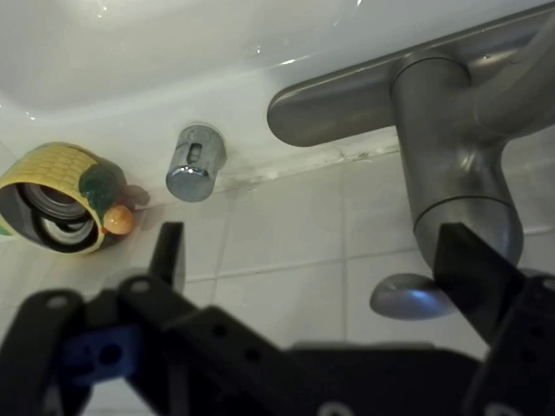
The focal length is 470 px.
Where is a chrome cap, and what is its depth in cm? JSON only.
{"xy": [195, 163], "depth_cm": 38.9}
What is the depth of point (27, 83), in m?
0.476
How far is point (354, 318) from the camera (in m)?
0.311
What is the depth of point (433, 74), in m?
0.321
